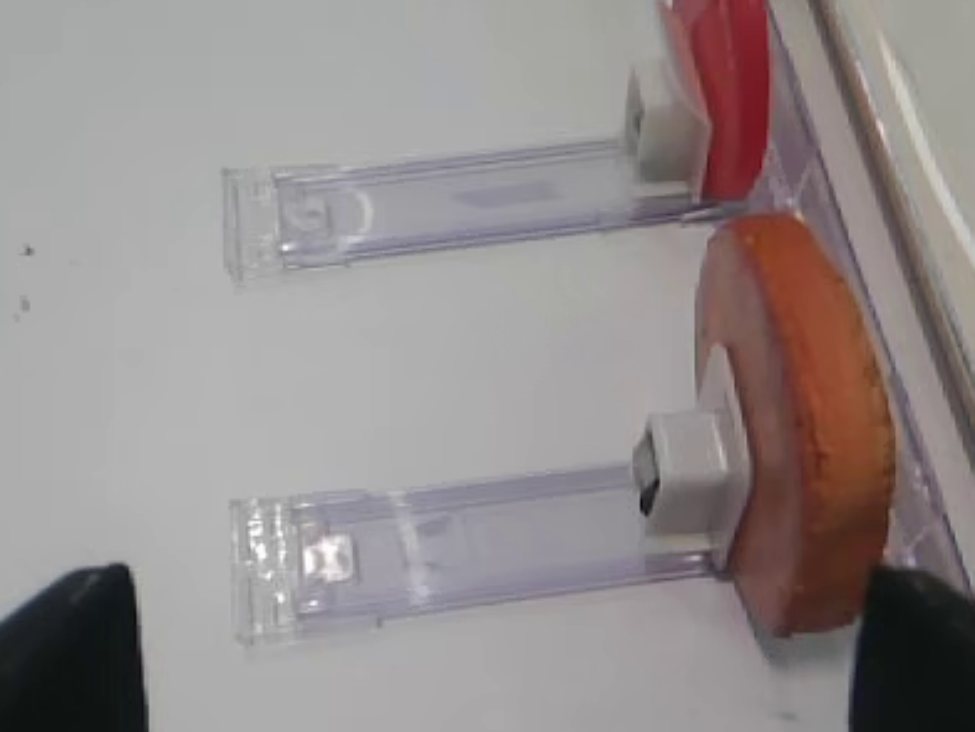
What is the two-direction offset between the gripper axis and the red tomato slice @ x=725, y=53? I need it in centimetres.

It's 6.5 centimetres to the right and 2.1 centimetres up.

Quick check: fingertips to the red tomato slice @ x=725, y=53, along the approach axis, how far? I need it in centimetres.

Approx. 22.8 centimetres.

